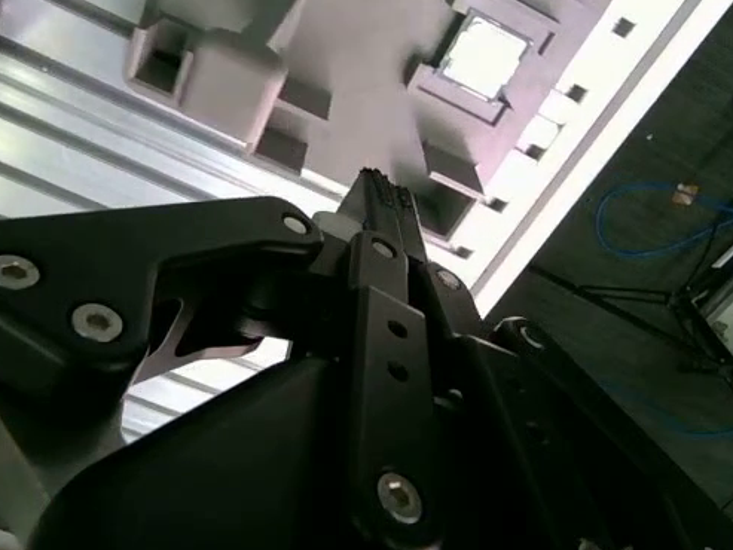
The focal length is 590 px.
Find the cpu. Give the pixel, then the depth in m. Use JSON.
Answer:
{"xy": [483, 54], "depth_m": 0.301}

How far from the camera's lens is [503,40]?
11.69 inches

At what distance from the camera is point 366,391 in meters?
0.078

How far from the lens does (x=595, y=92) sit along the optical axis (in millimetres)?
332

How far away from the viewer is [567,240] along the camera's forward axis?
54.33 inches

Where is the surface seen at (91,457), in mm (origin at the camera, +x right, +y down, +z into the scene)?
(-33, 22, 70)

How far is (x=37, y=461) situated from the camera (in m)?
0.066

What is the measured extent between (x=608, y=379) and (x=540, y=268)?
433 mm

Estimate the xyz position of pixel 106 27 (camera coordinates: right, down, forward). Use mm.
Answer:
(-144, -137, 311)

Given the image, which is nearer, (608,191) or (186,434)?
(186,434)

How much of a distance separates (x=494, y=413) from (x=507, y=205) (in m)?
0.301

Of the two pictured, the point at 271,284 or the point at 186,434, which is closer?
the point at 186,434

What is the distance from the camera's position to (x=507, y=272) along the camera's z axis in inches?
15.77

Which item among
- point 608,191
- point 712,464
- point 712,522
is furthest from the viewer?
point 712,464

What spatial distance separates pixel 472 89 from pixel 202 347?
9.80 inches

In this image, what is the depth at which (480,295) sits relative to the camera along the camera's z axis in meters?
0.412

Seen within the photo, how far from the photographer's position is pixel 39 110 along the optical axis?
33.7 cm

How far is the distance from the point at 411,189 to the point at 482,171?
0.044 metres
